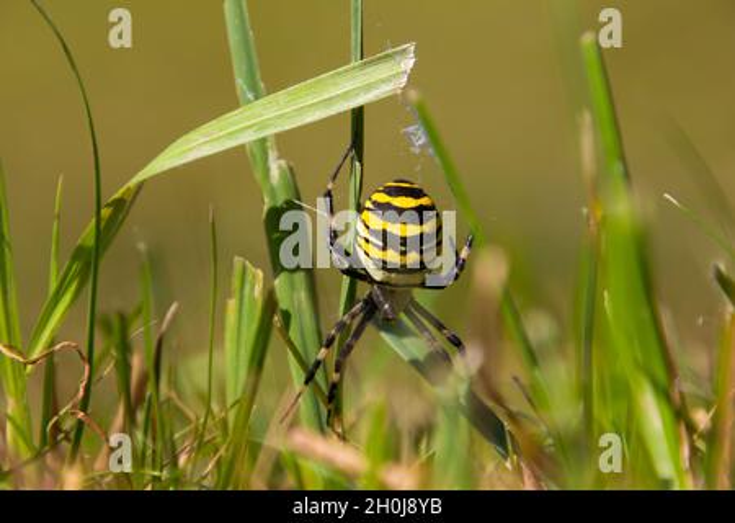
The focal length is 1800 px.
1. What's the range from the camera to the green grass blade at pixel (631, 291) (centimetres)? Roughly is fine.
Roughly 20 cm.
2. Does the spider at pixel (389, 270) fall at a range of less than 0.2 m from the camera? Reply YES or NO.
NO
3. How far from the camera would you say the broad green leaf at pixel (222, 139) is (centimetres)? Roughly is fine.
Somewhere near 23 cm.
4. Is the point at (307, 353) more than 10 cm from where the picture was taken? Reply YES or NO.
YES
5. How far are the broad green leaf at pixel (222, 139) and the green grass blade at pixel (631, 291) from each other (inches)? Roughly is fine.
It's about 2 in.
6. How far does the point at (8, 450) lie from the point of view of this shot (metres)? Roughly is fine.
It's 0.23 m away.
